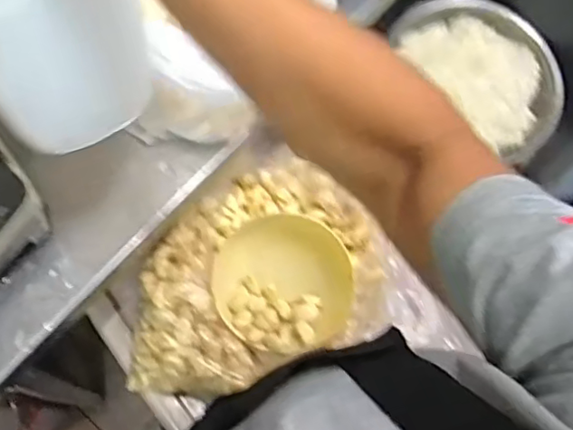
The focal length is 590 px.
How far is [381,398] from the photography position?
0.274 meters

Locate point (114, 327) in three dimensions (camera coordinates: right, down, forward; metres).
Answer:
(-0.219, 0.143, 0.719)

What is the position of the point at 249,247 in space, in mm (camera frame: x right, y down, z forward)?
(-44, 38, 677)

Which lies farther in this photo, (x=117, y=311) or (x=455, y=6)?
(x=455, y=6)

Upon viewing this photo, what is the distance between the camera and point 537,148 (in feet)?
3.057

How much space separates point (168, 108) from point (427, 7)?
0.542 m

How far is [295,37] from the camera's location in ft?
1.087

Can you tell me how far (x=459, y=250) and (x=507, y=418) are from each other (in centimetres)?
9.0

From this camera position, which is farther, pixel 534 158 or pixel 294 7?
pixel 534 158

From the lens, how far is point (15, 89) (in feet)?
1.330

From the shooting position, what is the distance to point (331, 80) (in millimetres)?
340

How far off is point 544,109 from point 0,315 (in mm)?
796

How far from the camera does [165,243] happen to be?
0.658 meters

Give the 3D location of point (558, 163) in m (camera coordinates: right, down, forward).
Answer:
(0.389, -0.070, 0.939)

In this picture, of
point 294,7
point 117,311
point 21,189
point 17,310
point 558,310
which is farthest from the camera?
point 117,311

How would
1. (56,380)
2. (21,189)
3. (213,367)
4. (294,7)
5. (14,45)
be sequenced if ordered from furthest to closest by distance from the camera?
(56,380) → (213,367) → (21,189) → (14,45) → (294,7)

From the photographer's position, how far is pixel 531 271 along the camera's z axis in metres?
0.270

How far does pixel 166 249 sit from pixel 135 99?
224 millimetres

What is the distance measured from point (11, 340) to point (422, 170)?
389 mm

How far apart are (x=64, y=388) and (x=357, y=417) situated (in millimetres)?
1163

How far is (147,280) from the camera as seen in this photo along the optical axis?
0.635m

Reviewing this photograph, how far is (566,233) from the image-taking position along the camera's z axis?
278 mm

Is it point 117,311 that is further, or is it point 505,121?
point 505,121
